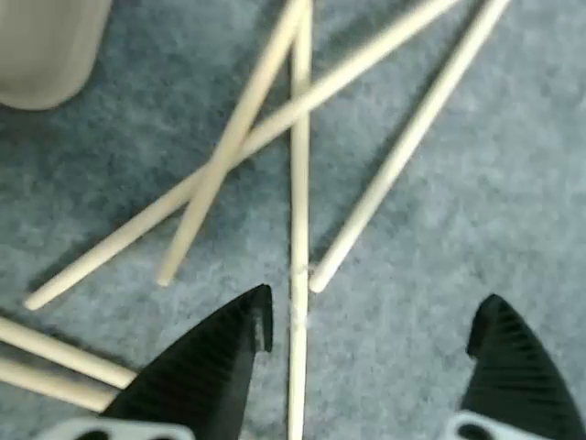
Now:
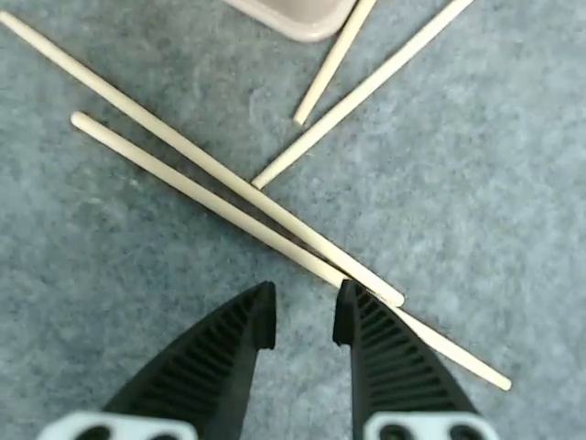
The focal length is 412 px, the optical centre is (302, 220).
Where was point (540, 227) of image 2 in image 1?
[381, 317]
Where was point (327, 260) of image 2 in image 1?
hidden
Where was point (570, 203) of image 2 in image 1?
[418, 288]
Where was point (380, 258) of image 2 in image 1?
hidden
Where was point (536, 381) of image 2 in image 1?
out of view
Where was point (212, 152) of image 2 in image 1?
out of view
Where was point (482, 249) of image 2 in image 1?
[315, 347]
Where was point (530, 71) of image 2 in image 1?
[382, 125]
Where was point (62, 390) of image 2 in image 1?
out of view
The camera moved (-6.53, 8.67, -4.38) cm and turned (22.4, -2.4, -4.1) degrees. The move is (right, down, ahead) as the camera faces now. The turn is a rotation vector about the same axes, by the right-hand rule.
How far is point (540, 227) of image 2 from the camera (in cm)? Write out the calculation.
In image 1: (381, 317)
Lens distortion: small
Corrected for the turn = (381, 317) rotated by (-22.4, 2.4, 4.1) degrees = (402, 526)
Disparity in y = 526 − 227 = 299 px
Pixels from centre = 526 − 220 = 306 px
Depth = (focal length × move down − pixels from centre × move ahead) ÷ disparity = (412 × 8.67 − 306 × (-4.38)) ÷ 299 = (3572.04 − (-1340.28)) ÷ 299 = 4912.32 ÷ 299 = 16.4 cm
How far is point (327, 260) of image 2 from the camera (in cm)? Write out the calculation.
In image 1: hidden, so can't triangulate
Estimated depth ≈ 15.9 cm
